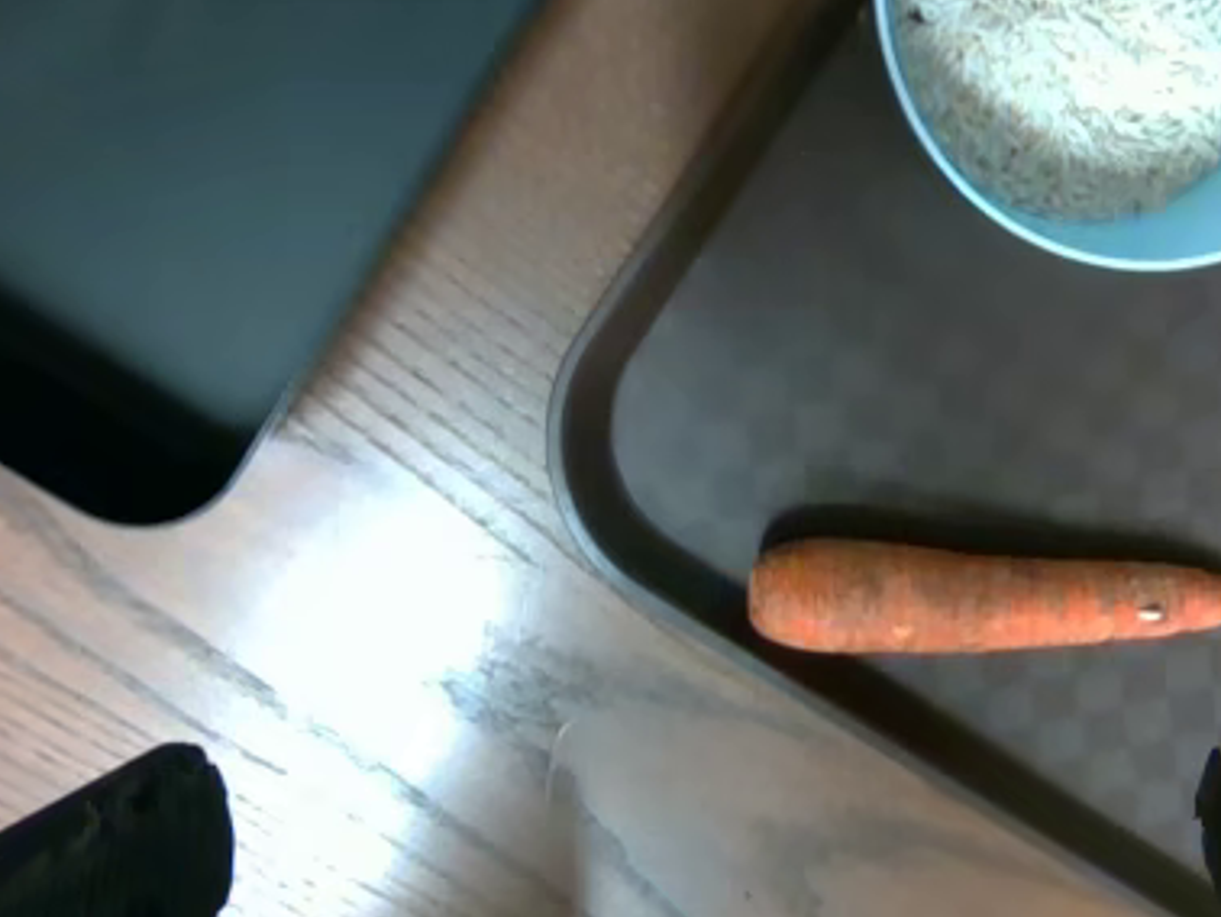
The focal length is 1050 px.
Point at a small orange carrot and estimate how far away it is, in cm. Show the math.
Pixel: (847, 592)
Opposite edges: (1001, 556), (1001, 647)
Apparent span = 647 - 556 = 91 px
Actual span ≈ 2.2 cm
Depth = focal length * actual span / apparent span = 1050 * 2.2 / 91 = 25.4 cm
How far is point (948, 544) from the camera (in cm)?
27.8
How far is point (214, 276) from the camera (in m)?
0.26
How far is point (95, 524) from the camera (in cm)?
27.1
